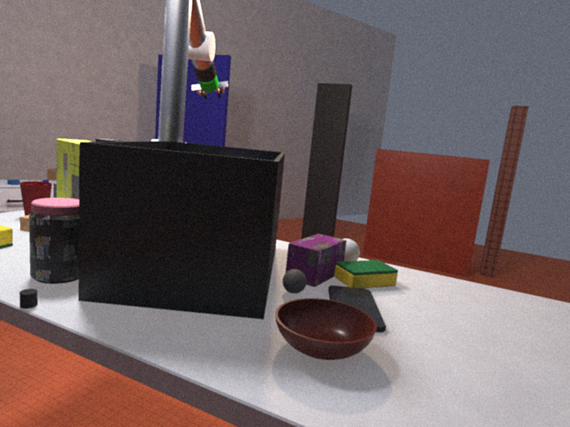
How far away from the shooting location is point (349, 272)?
730 mm

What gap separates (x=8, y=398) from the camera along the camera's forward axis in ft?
4.59

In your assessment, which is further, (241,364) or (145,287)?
(145,287)

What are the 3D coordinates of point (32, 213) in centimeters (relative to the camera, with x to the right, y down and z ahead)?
(-37.6, -0.1, 60.7)

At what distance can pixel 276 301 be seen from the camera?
635mm

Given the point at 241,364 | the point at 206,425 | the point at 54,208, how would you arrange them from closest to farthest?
the point at 241,364, the point at 54,208, the point at 206,425

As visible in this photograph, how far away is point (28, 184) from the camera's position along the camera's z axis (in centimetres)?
94.1

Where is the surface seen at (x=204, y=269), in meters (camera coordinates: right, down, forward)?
(-0.110, 0.076, 0.556)

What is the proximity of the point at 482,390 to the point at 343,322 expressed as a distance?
0.17 meters

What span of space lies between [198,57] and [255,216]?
86.2 cm

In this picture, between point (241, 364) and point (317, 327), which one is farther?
point (317, 327)

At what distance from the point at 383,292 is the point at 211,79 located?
0.95 metres

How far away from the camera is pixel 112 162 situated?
0.53 m

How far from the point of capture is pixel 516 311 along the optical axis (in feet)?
2.27

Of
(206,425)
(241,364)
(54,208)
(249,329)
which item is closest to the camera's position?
(241,364)

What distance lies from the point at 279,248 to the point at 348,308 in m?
0.41

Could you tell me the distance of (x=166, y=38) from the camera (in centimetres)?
99.1

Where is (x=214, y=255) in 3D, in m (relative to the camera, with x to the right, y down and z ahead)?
(-0.095, 0.057, 0.552)

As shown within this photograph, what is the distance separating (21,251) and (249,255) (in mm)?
478

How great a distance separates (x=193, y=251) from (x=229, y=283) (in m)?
0.07

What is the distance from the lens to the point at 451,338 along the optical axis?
566mm

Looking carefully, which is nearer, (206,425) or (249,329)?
(249,329)

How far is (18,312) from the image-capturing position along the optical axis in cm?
53.2
